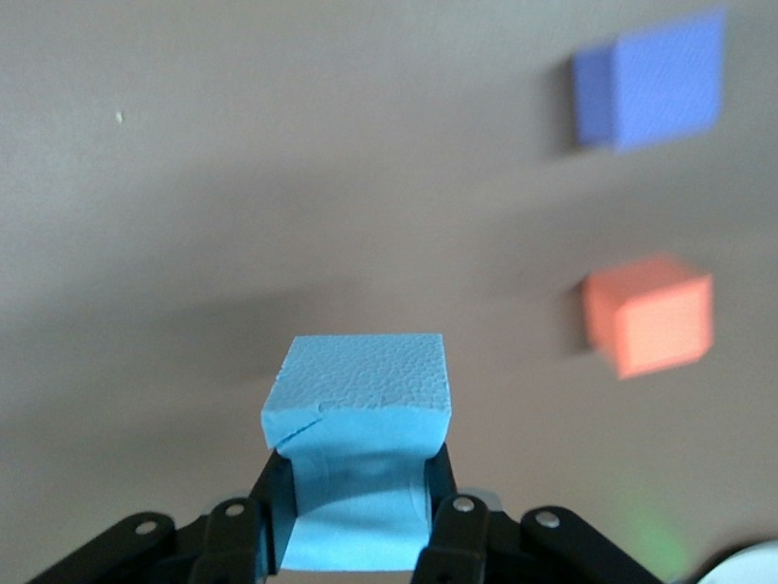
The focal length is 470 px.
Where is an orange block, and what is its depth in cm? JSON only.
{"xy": [649, 307], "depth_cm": 33.2}
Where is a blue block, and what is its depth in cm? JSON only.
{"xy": [647, 85], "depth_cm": 27.1}
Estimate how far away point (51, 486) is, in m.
0.43
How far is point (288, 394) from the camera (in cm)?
14.5
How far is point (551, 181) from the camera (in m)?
0.35
